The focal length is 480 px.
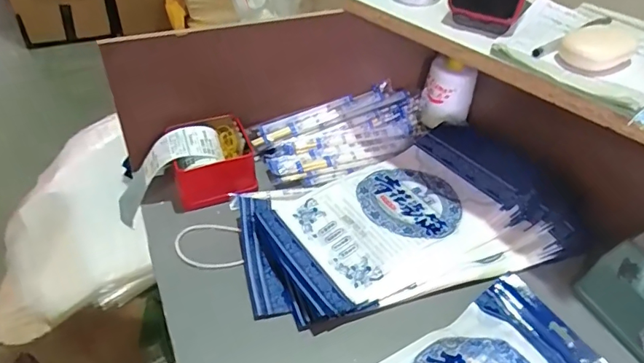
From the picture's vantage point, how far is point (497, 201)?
577mm

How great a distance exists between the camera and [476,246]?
548 mm

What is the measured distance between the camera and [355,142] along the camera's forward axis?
67.5 cm

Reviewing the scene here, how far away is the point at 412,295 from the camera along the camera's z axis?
0.50 metres

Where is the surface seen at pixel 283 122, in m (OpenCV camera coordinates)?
(-0.055, -0.084, 0.681)

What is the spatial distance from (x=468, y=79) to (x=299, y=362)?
450mm

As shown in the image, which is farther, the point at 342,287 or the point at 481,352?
the point at 342,287

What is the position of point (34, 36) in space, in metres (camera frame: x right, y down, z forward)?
(-1.247, -0.631, 2.079)

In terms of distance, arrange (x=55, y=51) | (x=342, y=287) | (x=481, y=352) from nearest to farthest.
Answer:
(x=481, y=352) → (x=342, y=287) → (x=55, y=51)

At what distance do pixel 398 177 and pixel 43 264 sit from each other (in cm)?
71.2

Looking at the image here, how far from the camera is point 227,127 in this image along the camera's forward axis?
64.9 cm

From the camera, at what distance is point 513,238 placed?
55.9cm

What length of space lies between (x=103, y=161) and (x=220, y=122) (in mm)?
412

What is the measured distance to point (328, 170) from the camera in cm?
63.8

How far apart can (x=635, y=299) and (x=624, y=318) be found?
23mm

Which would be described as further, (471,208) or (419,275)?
(471,208)

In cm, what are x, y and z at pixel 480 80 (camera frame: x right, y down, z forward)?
(22.4, -14.3, 67.7)

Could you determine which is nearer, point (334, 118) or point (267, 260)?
point (267, 260)

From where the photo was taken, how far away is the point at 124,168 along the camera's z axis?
34.65 inches

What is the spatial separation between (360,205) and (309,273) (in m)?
0.12

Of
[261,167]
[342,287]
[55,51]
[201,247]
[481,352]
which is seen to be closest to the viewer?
[481,352]

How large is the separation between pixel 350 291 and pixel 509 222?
0.22 metres

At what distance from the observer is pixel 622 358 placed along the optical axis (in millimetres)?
482
